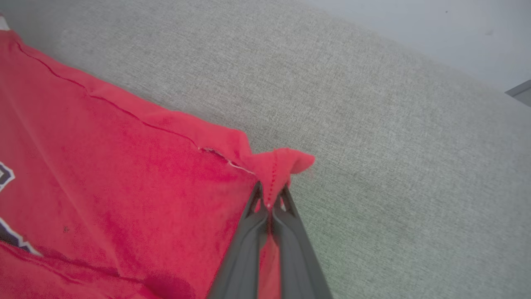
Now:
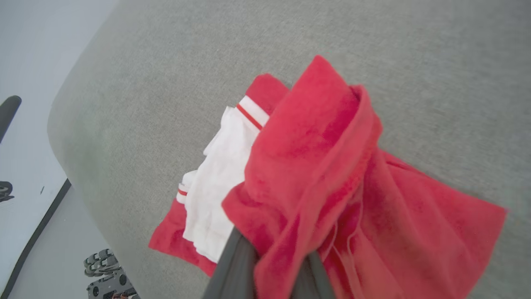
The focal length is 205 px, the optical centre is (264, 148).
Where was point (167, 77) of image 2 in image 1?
out of view
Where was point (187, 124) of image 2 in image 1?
out of view
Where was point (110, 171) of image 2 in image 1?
out of view
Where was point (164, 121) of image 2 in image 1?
out of view
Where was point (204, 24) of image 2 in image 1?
out of view
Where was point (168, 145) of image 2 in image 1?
out of view
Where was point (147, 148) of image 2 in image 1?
out of view
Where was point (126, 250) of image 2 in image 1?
out of view
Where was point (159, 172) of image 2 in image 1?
out of view
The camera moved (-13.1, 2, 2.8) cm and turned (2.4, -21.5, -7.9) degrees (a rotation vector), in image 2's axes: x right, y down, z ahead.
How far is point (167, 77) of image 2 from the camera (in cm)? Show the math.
Match in image 1: out of view, so can't triangulate
Depth by eye ≈ 26.5 cm
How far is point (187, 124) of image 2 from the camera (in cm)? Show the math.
Match in image 1: out of view, so can't triangulate
Depth by eye ≈ 23.2 cm
